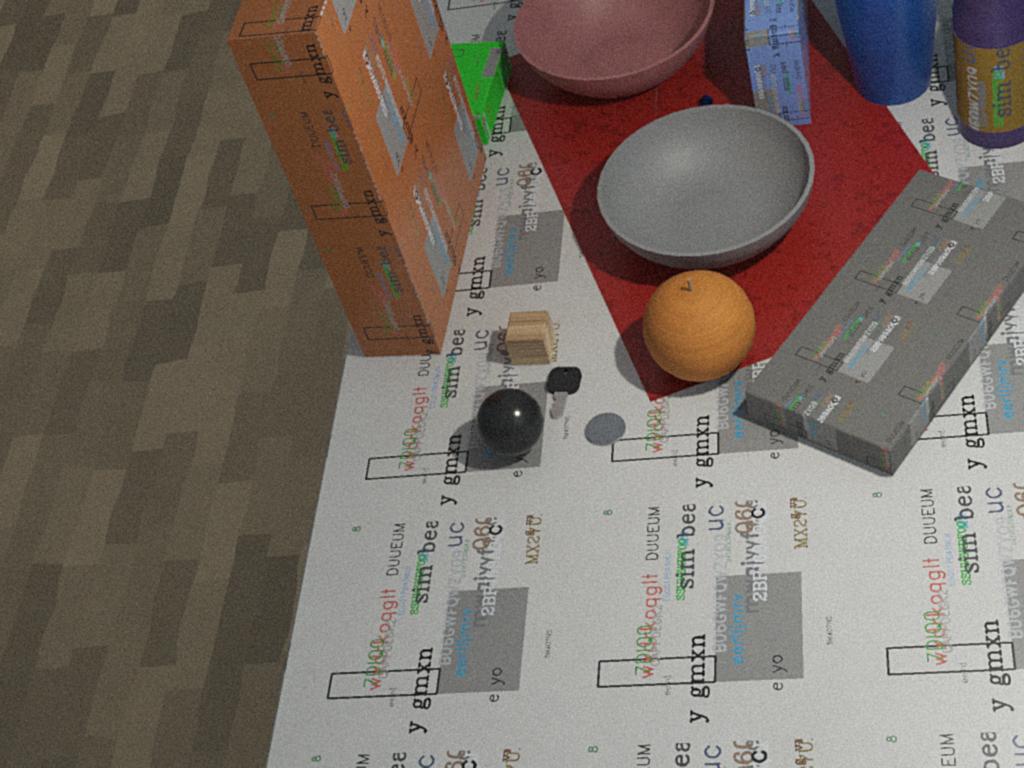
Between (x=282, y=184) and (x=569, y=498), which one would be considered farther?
(x=282, y=184)

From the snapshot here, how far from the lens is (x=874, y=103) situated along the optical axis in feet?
4.09

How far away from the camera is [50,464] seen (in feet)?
8.08

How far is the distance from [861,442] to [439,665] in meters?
0.28

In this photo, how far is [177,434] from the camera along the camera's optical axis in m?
2.45

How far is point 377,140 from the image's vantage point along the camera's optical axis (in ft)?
3.52

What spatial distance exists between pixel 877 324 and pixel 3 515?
164.2 centimetres

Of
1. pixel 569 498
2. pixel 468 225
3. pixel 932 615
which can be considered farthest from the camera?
pixel 468 225

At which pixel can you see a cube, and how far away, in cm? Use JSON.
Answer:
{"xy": [530, 337], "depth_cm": 114.0}

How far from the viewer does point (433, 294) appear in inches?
46.12

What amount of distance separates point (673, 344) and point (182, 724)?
4.068ft

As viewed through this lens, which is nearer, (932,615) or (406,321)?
(932,615)

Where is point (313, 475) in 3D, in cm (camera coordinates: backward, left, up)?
(-233.9, 26.4, -12.2)

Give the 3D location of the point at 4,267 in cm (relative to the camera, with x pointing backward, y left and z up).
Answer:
(-277.1, 80.0, 18.4)

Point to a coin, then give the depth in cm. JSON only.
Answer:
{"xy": [605, 429], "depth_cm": 110.6}

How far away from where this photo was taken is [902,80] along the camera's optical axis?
1.22 meters

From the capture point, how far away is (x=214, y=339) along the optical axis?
2554 mm

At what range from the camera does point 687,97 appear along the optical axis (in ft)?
4.26

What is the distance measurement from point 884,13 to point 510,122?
0.977ft
